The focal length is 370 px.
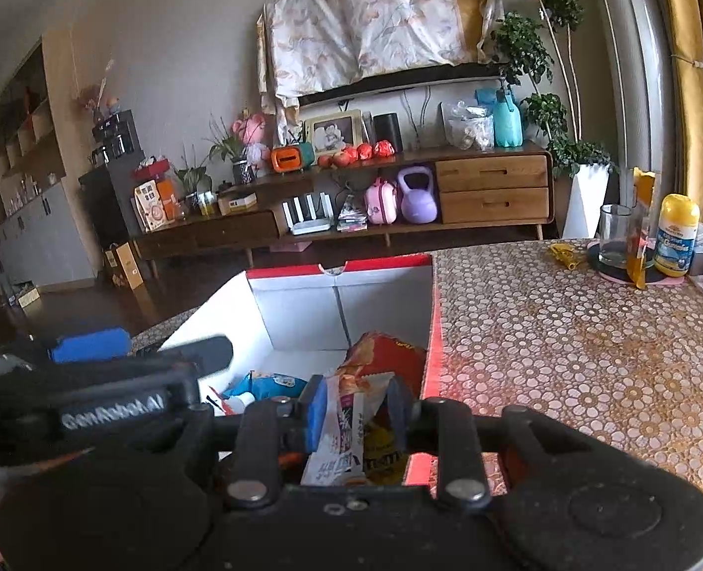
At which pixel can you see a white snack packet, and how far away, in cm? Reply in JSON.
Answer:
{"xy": [341, 436], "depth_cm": 21.4}

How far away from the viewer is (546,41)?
1.203 meters

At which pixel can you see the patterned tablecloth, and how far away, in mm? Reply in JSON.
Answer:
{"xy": [589, 347], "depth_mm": 317}

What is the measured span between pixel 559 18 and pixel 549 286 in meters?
1.450

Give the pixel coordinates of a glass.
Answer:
[614,236]

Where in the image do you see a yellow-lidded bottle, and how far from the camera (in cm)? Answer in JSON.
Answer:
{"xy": [677, 239], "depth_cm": 34.1}

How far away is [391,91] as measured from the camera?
1677 millimetres

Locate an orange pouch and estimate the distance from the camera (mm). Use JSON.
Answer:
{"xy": [642, 226], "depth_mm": 354}

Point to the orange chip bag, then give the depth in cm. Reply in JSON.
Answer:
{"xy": [385, 357], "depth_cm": 28.5}

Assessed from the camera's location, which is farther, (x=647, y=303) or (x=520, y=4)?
(x=520, y=4)

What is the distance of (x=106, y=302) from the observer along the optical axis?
84.64 inches

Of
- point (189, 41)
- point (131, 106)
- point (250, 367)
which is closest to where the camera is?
point (250, 367)

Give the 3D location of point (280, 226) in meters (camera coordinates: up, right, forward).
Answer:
(0.303, -0.368, 1.888)

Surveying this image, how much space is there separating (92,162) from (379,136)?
2.188 meters

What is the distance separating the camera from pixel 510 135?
141.8 cm

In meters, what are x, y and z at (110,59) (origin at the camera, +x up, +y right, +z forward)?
(1.647, -1.747, 1.891)

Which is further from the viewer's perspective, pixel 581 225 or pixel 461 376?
pixel 581 225

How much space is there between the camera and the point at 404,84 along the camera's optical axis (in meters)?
1.578

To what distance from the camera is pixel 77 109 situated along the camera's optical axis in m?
2.075

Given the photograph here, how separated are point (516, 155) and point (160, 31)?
2.234 meters

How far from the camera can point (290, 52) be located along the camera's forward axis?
1610 mm

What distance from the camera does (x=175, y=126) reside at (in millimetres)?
2058

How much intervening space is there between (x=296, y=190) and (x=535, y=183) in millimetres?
1163
